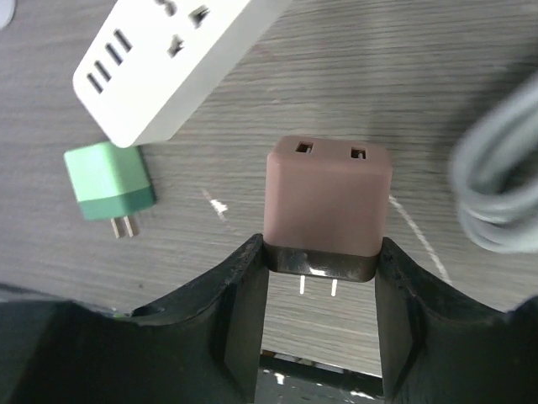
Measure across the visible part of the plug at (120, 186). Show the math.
Real span ≈ 4.5 cm
Endpoints: (76, 200), (148, 179)
Span in the image = √((148 - 76)² + (200 - 179)²) = 75 px
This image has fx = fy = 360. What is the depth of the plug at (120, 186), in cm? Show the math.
Depth = focal length × real span / span in the image = 360 × 4.5 / 75 = 21.6 cm
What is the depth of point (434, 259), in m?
0.18
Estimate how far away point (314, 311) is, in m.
0.22
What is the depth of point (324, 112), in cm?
18.1
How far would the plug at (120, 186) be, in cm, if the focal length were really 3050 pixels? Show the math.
Depth = focal length × real span / span in the image = 3050 × 4.5 / 75 = 183.0 cm
